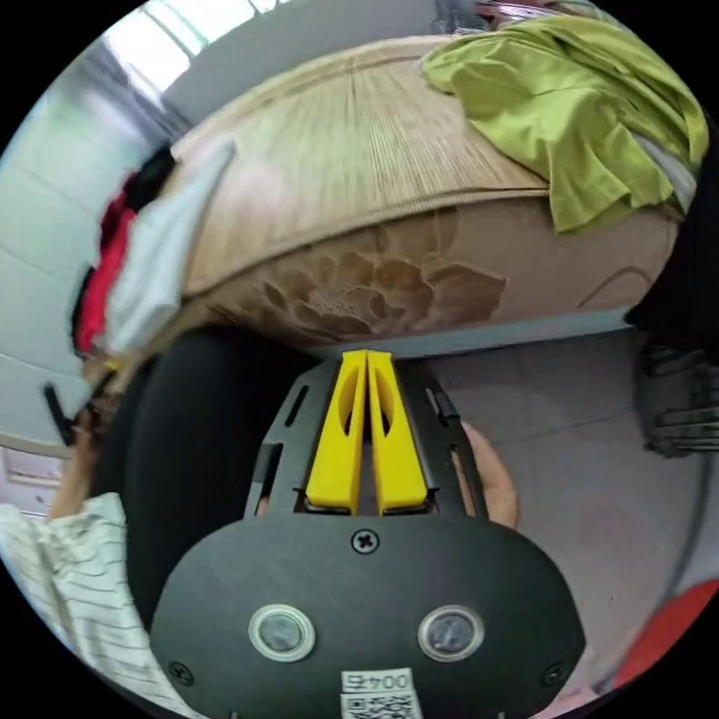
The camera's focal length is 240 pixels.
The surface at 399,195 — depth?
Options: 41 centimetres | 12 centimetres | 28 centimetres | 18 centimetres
18 centimetres
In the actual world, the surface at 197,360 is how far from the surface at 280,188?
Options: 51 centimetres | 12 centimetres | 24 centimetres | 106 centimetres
24 centimetres
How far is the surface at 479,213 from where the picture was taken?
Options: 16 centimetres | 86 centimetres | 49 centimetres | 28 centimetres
16 centimetres
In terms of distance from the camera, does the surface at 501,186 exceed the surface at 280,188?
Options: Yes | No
No
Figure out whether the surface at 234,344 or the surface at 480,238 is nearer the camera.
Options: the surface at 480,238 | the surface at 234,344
the surface at 480,238
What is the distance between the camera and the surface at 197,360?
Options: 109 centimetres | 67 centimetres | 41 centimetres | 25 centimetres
25 centimetres
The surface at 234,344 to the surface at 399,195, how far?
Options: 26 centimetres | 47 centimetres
26 centimetres
